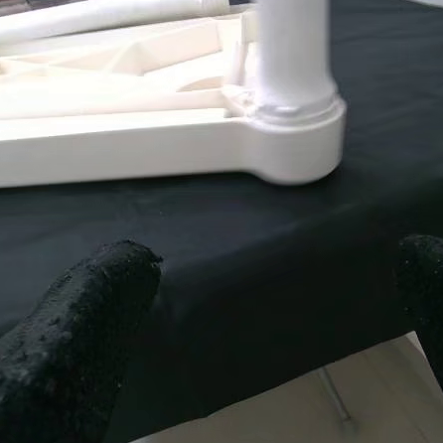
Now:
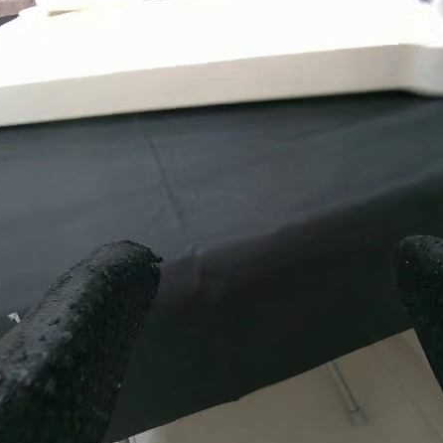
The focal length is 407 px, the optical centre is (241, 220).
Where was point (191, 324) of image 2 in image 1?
[155, 343]
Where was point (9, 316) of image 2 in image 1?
out of view
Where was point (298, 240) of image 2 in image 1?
[261, 259]
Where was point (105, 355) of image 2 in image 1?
on the gripper
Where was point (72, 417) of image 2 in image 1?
on the gripper
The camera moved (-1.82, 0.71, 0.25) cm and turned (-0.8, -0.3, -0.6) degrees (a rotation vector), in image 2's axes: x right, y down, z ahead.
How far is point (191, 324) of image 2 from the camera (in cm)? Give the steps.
Same point in image 1: (155, 343)
Lens distortion: small
Without the rotation = (155, 343) rotated by (0.8, 0.3, 0.6) degrees = (156, 336)
Shift in x = 156 - 191 = -35 px
Pixels from centre = 156 - 241 = -85 px
Depth = (focal length * move right - pixels from centre * move ahead) / shift = (407 * (-1.82) - (-85) * 0.25) / (-35) = (-740.74 - (-21.25)) / (-35) = -719.49 / (-35) = 20.6 cm
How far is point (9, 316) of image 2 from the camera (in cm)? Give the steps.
Same point in image 1: out of view, so can't triangulate
Estimated depth ~ 18.5 cm
